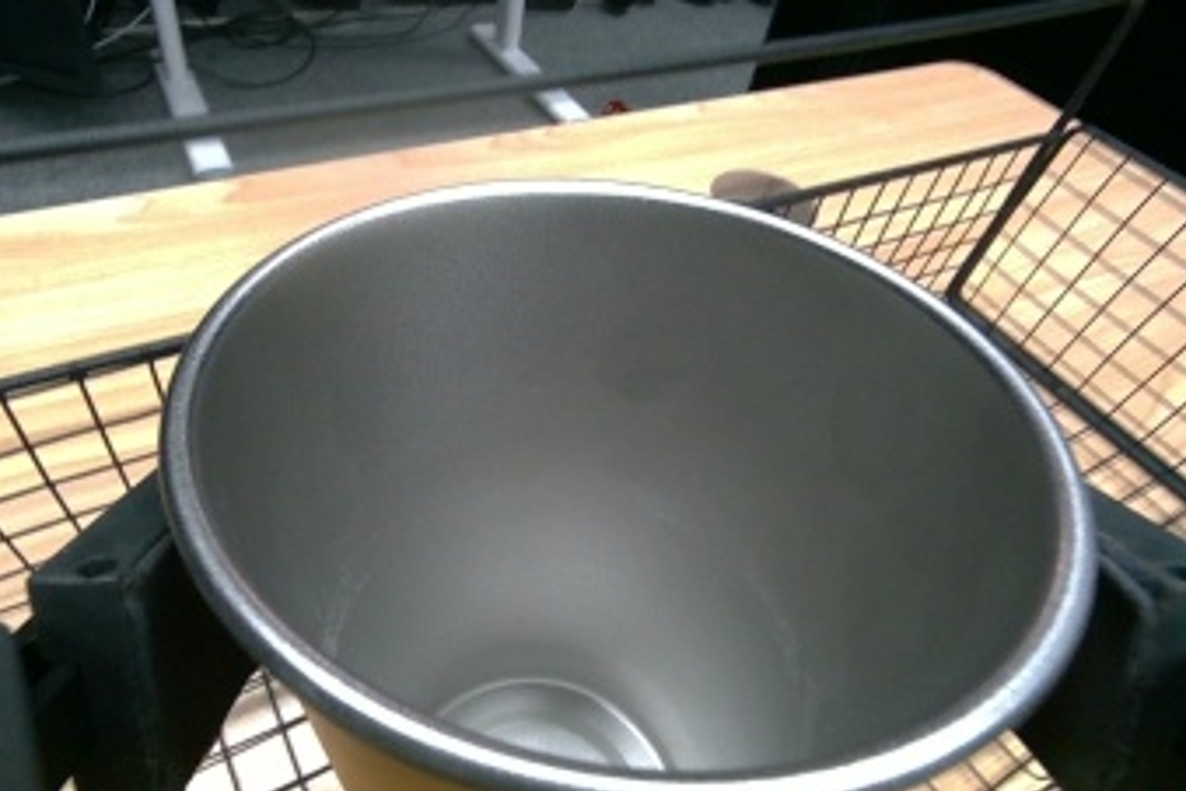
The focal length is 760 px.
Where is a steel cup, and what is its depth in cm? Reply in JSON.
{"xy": [627, 509], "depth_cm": 12.2}
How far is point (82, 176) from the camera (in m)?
1.308
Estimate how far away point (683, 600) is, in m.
0.121
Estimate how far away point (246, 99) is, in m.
1.532
